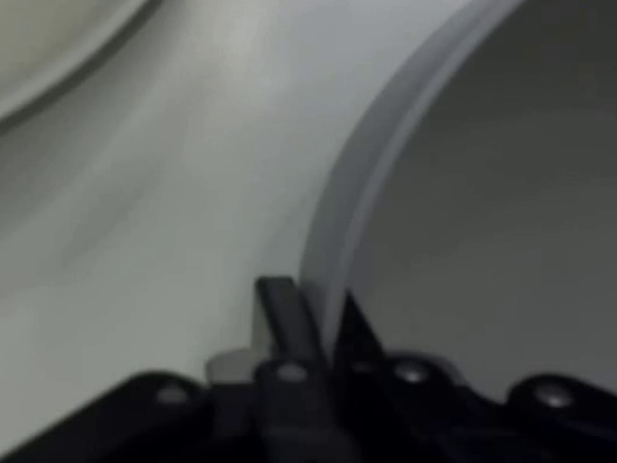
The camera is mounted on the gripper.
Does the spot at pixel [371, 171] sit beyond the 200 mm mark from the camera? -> no
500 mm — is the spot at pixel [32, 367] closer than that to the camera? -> yes
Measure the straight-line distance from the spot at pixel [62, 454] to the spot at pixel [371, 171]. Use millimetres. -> 72
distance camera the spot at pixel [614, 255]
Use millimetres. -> 238
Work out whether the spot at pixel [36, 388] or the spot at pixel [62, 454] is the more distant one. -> spot at pixel [36, 388]
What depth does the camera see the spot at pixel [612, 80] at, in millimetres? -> 214
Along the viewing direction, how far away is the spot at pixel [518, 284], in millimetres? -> 231
